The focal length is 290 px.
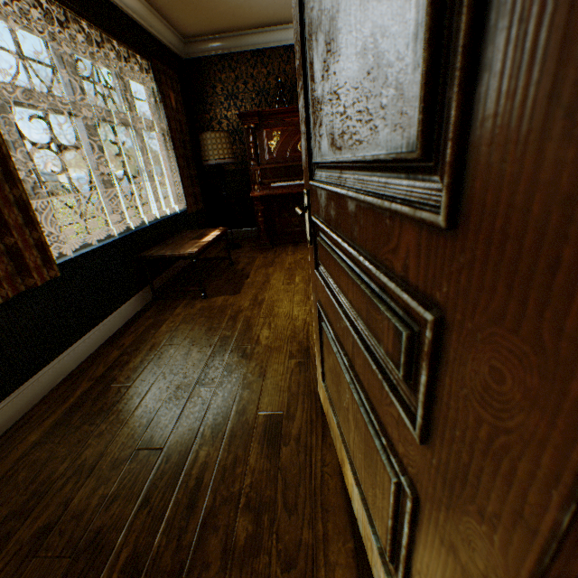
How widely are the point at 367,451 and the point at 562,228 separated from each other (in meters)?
0.79

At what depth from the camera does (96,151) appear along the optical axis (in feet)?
9.17

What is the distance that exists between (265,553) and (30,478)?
4.12ft

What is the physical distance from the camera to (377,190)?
54 centimetres

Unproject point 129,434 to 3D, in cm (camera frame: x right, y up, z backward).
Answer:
(-89, -82, -162)

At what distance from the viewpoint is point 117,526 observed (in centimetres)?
120

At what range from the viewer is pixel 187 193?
4.35 metres

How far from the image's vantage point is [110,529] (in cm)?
119

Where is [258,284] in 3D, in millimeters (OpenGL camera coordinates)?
(-362, 49, -3461)

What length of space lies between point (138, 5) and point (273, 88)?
6.86ft

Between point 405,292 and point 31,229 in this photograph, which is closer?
point 405,292

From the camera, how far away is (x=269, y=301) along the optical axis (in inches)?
119

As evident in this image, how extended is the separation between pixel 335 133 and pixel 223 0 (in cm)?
438

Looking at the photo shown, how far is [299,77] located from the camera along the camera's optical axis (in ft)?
3.58

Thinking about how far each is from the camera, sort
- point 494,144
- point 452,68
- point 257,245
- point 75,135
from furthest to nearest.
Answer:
1. point 75,135
2. point 257,245
3. point 452,68
4. point 494,144

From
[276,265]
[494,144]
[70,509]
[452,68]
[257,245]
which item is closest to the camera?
[494,144]

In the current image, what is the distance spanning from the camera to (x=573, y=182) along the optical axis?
0.68 ft

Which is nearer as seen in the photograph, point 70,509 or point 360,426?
point 360,426

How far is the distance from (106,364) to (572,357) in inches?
105

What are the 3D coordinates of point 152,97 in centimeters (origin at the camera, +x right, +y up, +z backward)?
(-198, 278, -419)

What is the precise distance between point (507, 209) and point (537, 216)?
3 centimetres

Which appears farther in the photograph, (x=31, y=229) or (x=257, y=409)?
(x=31, y=229)

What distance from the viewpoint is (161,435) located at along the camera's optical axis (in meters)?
1.59
